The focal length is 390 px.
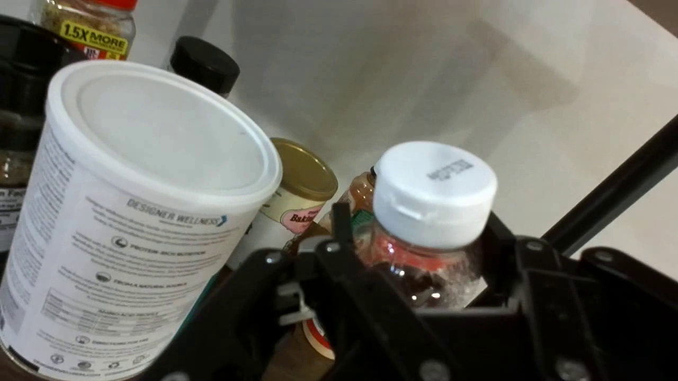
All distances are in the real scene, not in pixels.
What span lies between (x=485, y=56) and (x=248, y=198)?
0.388 m

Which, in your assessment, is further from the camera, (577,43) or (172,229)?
(577,43)

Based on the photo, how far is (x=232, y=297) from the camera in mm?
99

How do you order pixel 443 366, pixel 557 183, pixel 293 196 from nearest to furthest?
pixel 443 366 < pixel 293 196 < pixel 557 183

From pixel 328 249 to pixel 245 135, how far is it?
113 millimetres

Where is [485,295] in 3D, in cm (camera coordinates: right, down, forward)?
(14.7, 10.5, 39.5)

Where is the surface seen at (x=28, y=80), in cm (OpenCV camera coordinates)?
(-16.2, -5.8, 20.1)

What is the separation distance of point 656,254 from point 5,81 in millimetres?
647

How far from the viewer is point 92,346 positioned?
191mm

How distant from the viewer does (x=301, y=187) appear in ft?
0.937

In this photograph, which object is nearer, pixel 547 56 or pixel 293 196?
pixel 293 196

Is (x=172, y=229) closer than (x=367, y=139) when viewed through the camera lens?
Yes

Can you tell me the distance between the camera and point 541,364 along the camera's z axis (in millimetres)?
72

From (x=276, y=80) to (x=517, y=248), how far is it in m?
0.448

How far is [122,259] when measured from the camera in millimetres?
166

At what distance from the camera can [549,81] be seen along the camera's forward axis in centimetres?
45.2

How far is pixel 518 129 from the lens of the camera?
1.569ft

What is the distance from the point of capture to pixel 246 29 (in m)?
0.499

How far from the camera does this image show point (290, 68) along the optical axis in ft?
1.661

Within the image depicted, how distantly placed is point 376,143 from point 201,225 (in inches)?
14.94

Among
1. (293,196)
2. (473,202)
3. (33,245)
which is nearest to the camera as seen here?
(473,202)

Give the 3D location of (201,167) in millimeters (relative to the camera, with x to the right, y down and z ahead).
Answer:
(-62, -11, 173)

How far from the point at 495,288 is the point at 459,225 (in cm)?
2.9
